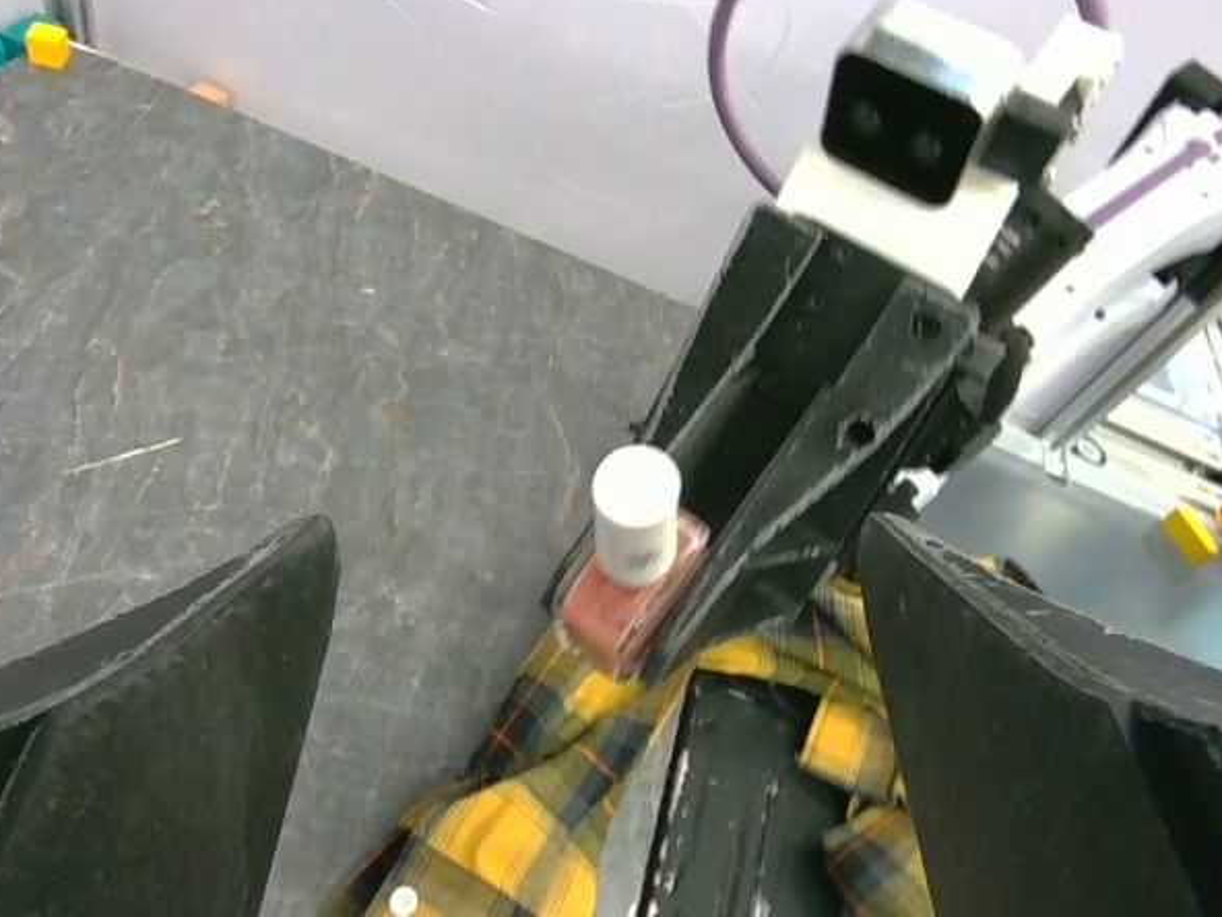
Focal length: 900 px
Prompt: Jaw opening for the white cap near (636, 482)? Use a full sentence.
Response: To grasp the white cap near (636, 482), the gripper must open about 1.5 centimetres.

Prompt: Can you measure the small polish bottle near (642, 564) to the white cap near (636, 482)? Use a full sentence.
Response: The estimated distance from the white cap near (636, 482) to the small polish bottle near (642, 564) is 2.3 centimetres.

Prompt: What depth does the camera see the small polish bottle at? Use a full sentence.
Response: The distance between the camera and the small polish bottle comes out to 17.7 centimetres.

